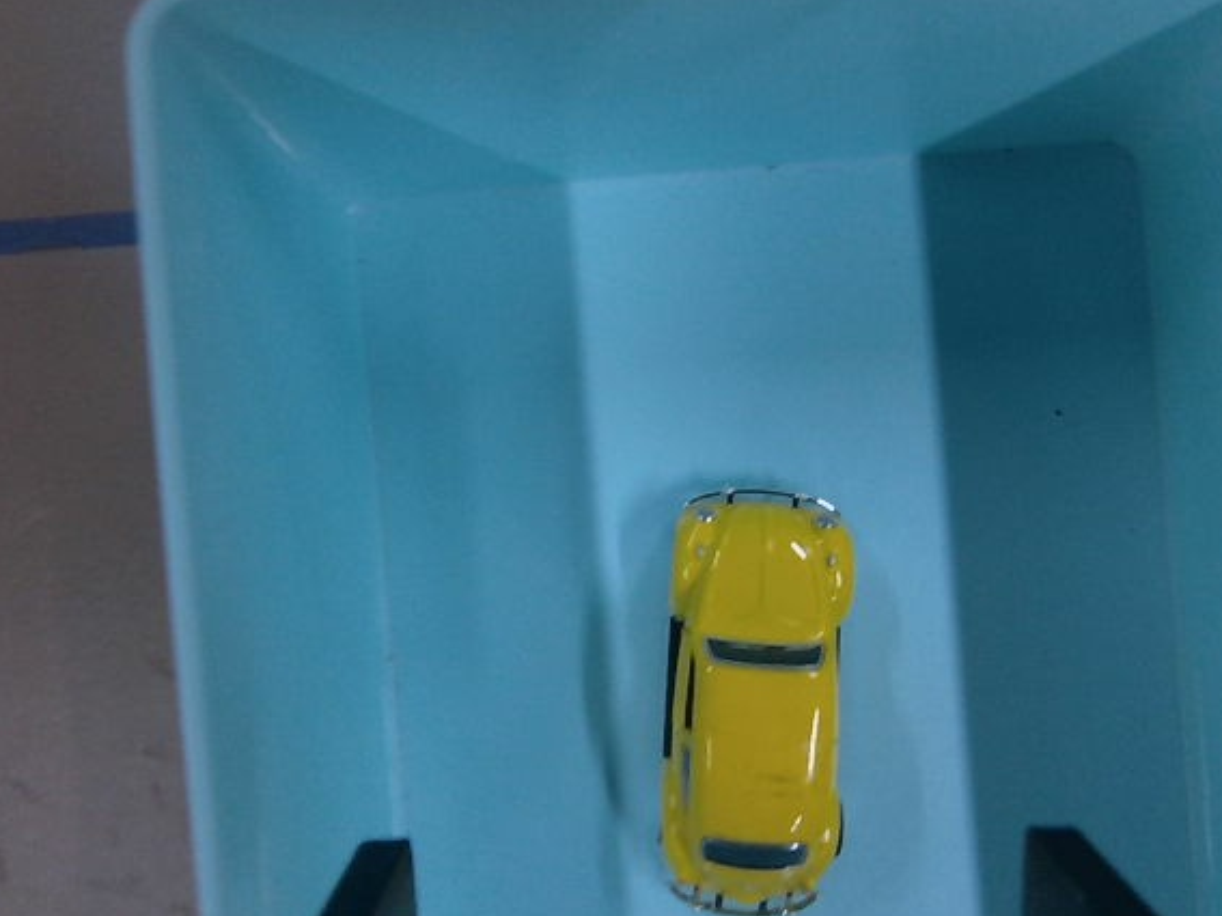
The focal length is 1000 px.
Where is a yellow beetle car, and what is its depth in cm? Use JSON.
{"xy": [759, 557], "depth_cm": 25.3}
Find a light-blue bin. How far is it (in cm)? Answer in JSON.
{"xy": [544, 257], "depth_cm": 28.2}
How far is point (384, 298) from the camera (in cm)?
28.2
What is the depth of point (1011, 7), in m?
0.205
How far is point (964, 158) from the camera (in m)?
0.278
